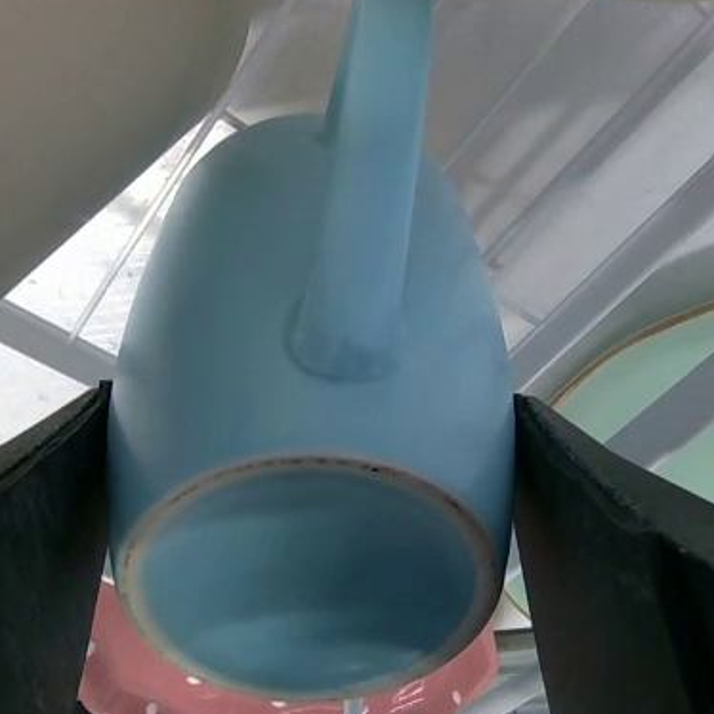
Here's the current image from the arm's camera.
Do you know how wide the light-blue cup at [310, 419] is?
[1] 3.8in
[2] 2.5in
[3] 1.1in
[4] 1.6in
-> 2
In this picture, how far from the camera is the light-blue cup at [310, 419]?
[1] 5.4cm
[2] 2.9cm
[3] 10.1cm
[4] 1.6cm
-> 3
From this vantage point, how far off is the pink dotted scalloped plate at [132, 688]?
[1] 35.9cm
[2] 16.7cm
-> 1
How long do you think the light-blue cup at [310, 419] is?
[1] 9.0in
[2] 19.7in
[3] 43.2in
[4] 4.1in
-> 4
